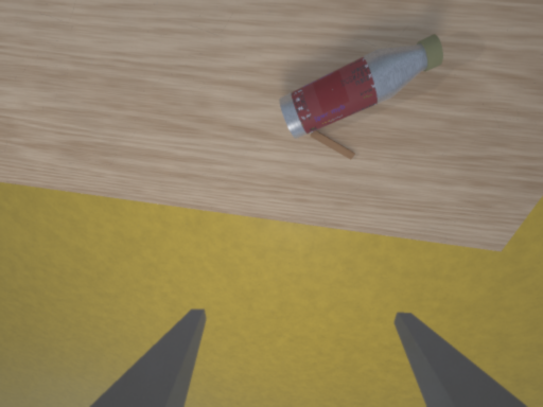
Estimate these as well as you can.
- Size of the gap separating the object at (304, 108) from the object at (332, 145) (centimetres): 1.1 cm
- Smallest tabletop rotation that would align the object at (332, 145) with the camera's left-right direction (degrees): 27°
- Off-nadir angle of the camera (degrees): 32°
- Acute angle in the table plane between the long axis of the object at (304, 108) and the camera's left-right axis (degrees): 26°
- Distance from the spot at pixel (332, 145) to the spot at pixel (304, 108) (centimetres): 8.1 cm
